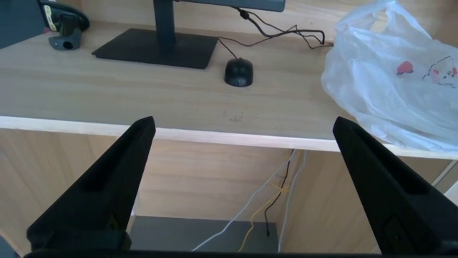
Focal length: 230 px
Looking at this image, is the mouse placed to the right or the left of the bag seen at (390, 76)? Left.
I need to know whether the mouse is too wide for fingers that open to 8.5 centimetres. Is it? Nope.
